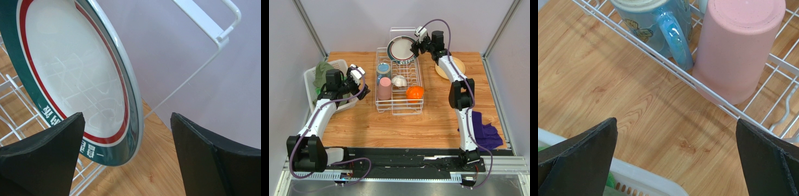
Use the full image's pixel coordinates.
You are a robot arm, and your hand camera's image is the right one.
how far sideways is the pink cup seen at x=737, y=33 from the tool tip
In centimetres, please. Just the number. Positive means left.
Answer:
-4.7
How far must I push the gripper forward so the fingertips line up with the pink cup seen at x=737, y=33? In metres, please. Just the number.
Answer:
0.062
